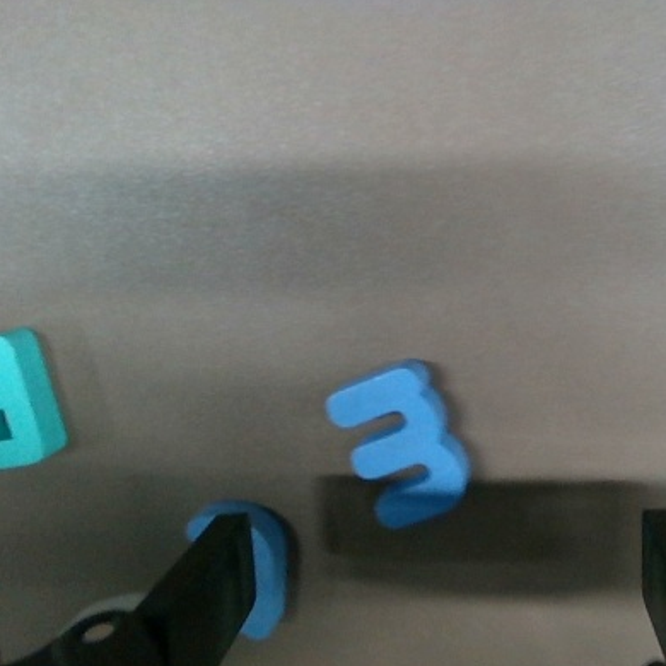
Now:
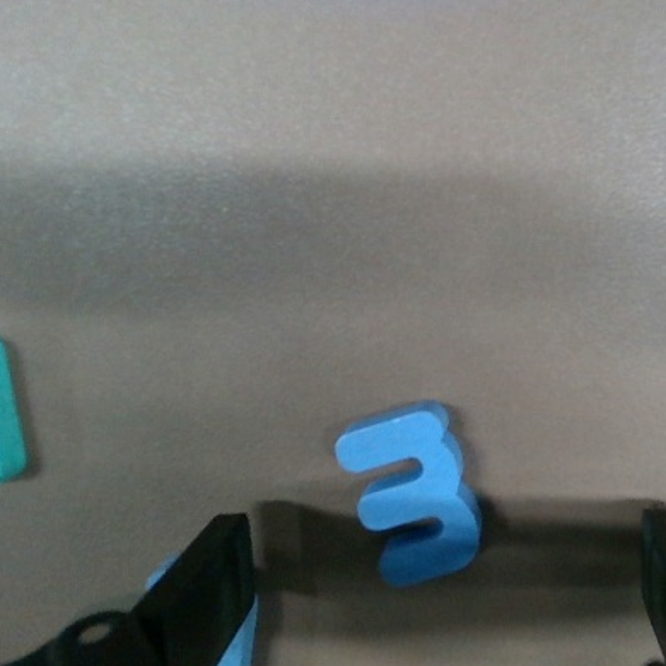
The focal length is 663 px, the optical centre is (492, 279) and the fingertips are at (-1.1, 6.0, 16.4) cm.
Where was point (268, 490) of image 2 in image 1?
[277, 452]
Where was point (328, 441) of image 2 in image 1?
[322, 401]
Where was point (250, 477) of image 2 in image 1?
[260, 441]
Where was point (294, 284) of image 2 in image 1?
[279, 262]
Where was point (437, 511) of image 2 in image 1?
[423, 458]
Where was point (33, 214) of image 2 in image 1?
[47, 218]
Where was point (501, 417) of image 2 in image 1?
[479, 371]
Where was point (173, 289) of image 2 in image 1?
[174, 275]
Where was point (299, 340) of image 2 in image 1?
[289, 313]
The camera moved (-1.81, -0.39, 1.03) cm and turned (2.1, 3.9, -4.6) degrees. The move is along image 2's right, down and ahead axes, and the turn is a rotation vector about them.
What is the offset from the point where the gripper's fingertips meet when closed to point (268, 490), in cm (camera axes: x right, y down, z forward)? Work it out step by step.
Same point in image 1: (277, 452)
Lens distortion: small
With the camera's turn undone = (277, 452) rotated by (-2.1, -3.9, 4.6) degrees = (209, 463)
Disparity in x = 209 − 268 = -59 px
Pixels from centre = 209 − 492 = -283 px
Depth = (focal length × move right − pixels from centre × move ahead) / disparity = (663 × (-1.81) − (-283) × 1.03) / (-59) = (-1200.03 − (-291.49)) / (-59) = -908.54 / (-59) = 15.4 cm
Right of the camera = (x − centre x) × depth / focal length = (268 − 492) × 15.4 / 663 = -5.2 cm
Down from the camera = (y − centre y) × depth / focal length = (490 − 279) × 15.4 / 663 = 4.9 cm
From the fingertips = (right, down, depth) − fingertips = (-5.2, 4.9, 15.4) − (-1.1, 6.0, 16.4) = (-4.1, -1.1, -1.0) cm
Is that point where the fingertips would close? maybe
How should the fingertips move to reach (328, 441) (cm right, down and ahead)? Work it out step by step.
Same point in image 1: (322, 401)
Lens distortion: small
With the camera's turn undone = (322, 401) rotated by (-2.1, -3.9, 4.6) degrees = (261, 413)
Disparity in x = 261 − 328 = -67 px
Pixels from centre = 261 − 492 = -231 px
Depth = (focal length × move right − pixels from centre × move ahead) / disparity = (663 × (-1.81) − (-231) × 1.03) / (-67) = (-1200.03 − (-237.93)) / (-67) = -962.1 / (-67) = 14.4 cm
Right of the camera = (x − centre x) × depth / focal length = (328 − 492) × 14.4 / 663 = -3.6 cm
Down from the camera = (y − centre y) × depth / focal length = (441 − 279) × 14.4 / 663 = 3.5 cm
From the fingertips = (right, down, depth) − fingertips = (-3.6, 3.5, 14.4) − (-1.1, 6.0, 16.4) = (-2.5, -2.5, -2.0) cm
Is that point where the fingertips would close? no
